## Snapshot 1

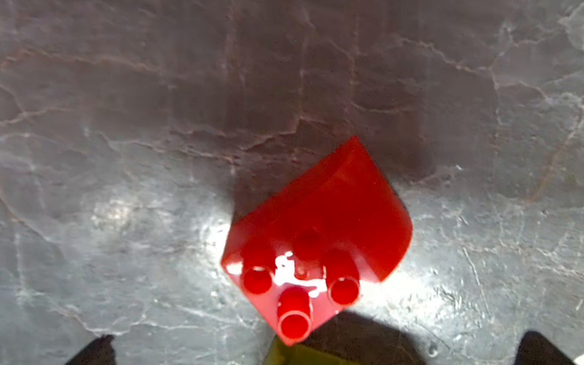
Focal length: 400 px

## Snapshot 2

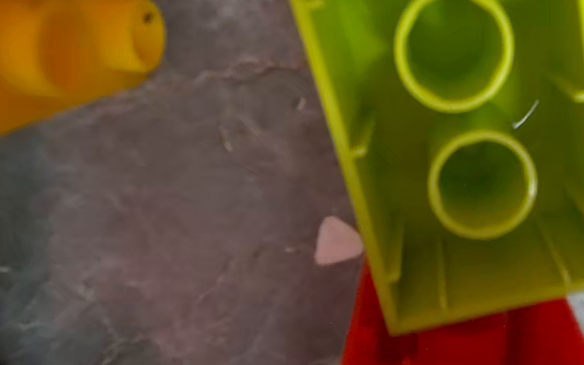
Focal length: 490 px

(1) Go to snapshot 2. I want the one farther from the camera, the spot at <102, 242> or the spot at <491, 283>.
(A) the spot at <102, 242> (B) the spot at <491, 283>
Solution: (A)
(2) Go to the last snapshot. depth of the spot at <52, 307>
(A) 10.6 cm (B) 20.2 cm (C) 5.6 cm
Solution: (A)
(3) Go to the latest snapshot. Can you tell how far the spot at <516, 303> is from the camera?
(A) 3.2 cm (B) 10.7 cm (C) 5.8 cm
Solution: (C)
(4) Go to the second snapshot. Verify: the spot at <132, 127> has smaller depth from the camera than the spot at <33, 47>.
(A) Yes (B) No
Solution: (B)
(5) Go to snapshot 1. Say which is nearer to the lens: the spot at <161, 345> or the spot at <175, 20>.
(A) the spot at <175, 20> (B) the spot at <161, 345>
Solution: (A)
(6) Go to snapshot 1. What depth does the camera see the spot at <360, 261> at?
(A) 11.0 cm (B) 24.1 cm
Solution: (A)
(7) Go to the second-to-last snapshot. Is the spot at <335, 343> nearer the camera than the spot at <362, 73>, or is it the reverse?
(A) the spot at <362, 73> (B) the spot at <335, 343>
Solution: (A)
